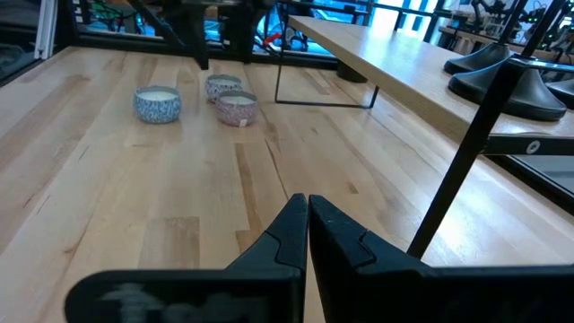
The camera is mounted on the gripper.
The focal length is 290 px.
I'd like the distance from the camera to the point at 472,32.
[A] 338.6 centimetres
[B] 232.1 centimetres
A
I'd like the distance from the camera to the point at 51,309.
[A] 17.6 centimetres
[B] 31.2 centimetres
A
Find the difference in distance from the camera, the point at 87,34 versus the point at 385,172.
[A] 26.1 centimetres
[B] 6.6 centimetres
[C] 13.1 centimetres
A
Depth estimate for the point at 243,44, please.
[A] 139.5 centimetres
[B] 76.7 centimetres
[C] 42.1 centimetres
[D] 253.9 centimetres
C
